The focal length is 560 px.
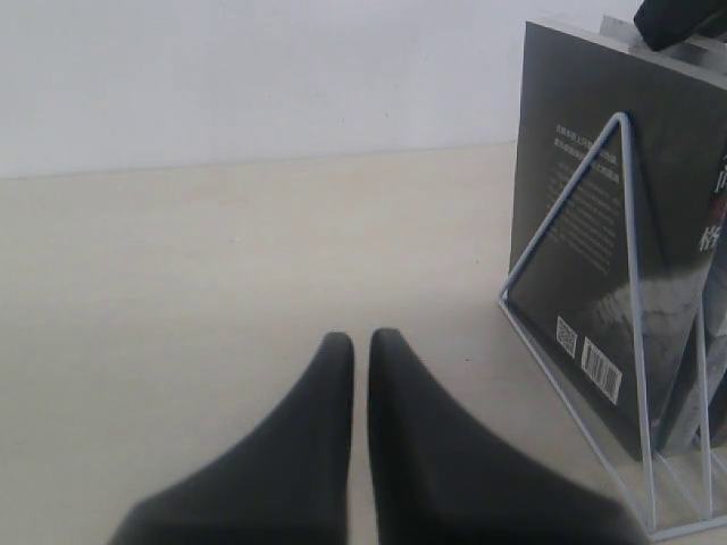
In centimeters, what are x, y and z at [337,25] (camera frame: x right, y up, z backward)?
(-2.5, 24.0, -60.9)

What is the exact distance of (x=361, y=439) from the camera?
1.112 feet

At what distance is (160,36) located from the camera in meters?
0.592

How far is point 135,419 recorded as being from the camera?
13.95 inches

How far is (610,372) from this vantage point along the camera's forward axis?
0.324m

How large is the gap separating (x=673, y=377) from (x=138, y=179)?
0.567 m

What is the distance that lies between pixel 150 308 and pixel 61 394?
94mm

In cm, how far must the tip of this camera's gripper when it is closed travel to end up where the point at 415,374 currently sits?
2.5

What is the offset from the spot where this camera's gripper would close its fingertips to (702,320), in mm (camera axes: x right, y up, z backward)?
(158, -3, -145)

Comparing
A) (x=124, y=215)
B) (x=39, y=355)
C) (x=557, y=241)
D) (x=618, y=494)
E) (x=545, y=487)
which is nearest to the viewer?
(x=545, y=487)

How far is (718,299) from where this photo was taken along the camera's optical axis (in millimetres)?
261

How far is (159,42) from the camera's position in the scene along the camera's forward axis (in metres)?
0.594

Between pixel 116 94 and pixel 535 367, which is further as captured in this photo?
pixel 116 94

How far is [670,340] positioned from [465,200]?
0.332 m

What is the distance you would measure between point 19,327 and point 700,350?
0.452 meters

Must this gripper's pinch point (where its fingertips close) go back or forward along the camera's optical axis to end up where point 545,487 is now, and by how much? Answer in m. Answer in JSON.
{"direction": "back", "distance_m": 0.057}

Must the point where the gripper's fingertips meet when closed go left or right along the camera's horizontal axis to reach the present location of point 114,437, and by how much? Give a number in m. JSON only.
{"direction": "left", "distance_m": 0.152}

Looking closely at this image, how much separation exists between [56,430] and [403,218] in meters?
0.342

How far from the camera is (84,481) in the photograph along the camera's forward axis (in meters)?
0.318

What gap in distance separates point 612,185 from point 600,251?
41 millimetres

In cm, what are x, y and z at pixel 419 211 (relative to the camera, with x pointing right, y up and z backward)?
(5.9, 3.6, -56.9)

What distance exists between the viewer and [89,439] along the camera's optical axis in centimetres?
34.2

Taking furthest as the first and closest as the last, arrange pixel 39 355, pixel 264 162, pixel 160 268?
pixel 264 162
pixel 160 268
pixel 39 355

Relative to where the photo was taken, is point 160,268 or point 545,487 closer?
point 545,487

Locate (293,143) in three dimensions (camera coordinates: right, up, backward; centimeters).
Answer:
(-8.2, 12.5, -67.6)

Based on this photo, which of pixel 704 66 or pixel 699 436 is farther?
pixel 699 436

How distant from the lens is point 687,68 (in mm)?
235
